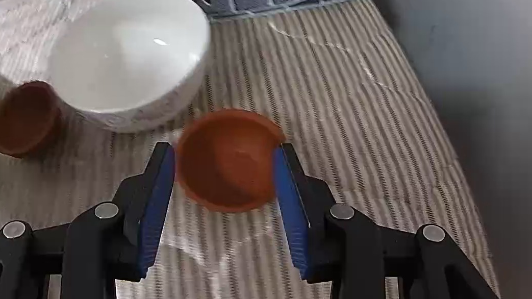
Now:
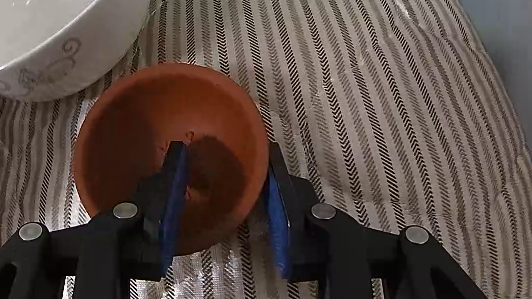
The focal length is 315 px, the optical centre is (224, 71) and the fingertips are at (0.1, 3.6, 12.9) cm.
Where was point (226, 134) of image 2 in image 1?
[268, 163]
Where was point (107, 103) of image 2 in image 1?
[187, 138]
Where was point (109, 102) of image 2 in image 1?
[188, 137]
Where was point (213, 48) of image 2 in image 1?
[246, 100]
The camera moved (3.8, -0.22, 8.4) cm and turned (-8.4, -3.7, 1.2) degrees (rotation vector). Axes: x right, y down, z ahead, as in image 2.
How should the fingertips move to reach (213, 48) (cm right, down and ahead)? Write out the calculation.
In image 1: (246, 100)
Lens distortion: small
With the camera's turn undone = (246, 100) rotated by (8.4, 3.7, -1.2) degrees = (267, 53)
Parallax in x = 267 - 213 = 54 px
Pixels from centre = 267 - 224 = 43 px
Depth = (focal length * move right - pixels from centre * move ahead) / parallax = (315 * 3.8 - 43 * 8.4) / 54 = (1197 - 361.2) / 54 = 835.8 / 54 = 15.5 cm
Right of the camera = (x - centre x) * depth / focal length = (213 - 224) * 15.5 / 315 = -0.5 cm
Down from the camera = (y - centre y) * depth / focal length = (48 - 71) * 15.5 / 315 = -1.1 cm
Offset = (right, down, depth) - fingertips = (-0.5, -1.1, 15.5) - (0.1, 3.6, 12.9) = (-0.6, -4.7, 2.6) cm
Between the fingers? no
